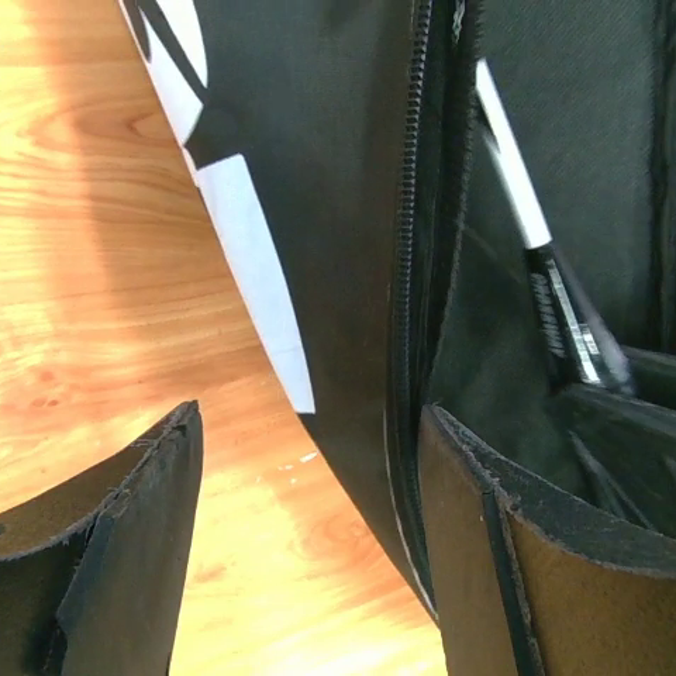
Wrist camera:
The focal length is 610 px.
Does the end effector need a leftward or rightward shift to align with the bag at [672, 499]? right
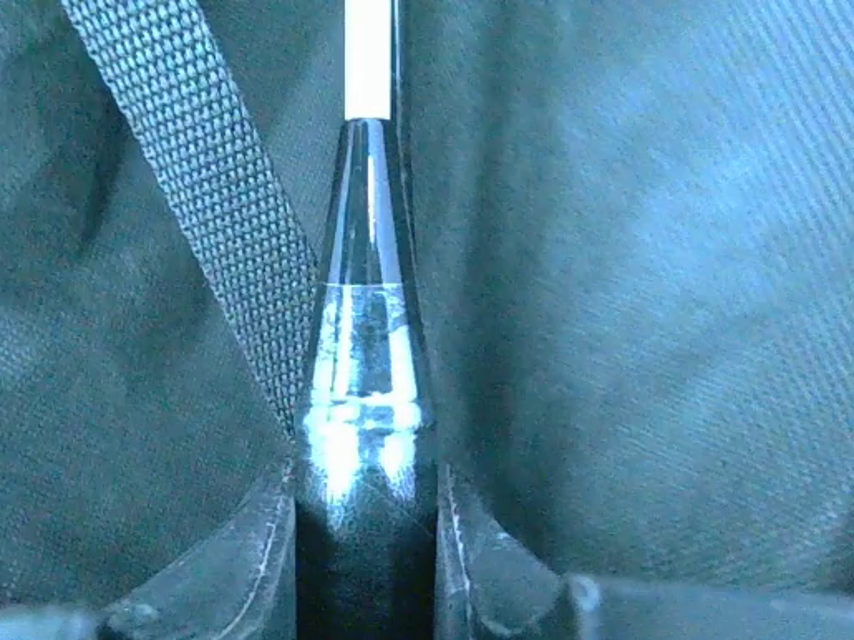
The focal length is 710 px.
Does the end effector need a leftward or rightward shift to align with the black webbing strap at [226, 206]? left
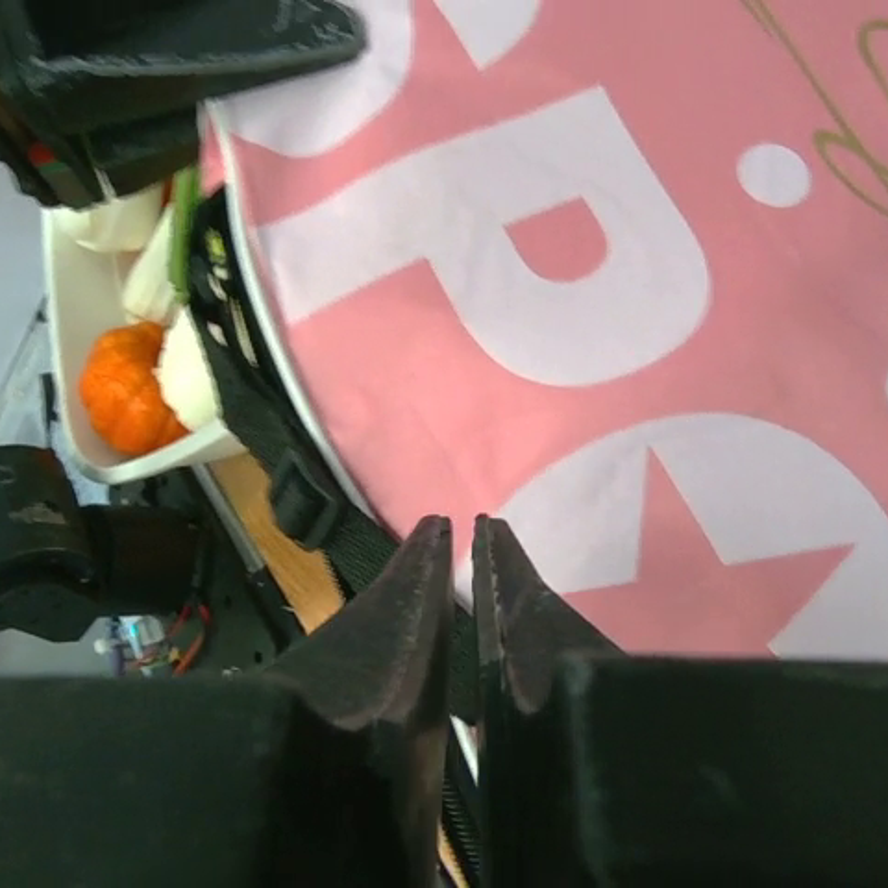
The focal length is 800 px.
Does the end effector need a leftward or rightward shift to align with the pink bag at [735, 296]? right
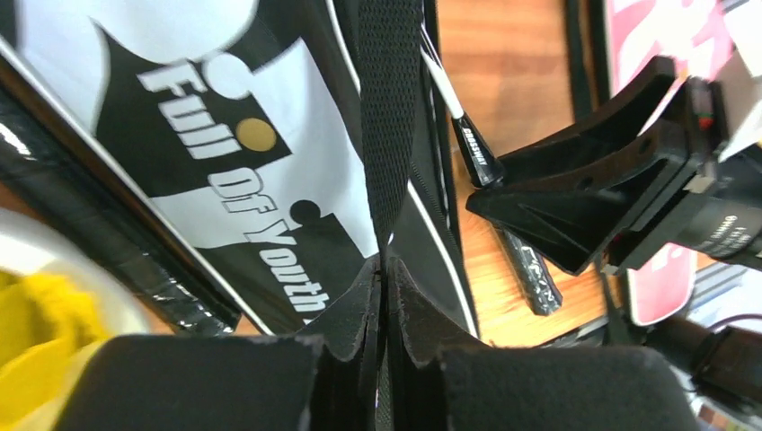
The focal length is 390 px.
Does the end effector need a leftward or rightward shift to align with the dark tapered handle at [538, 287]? right
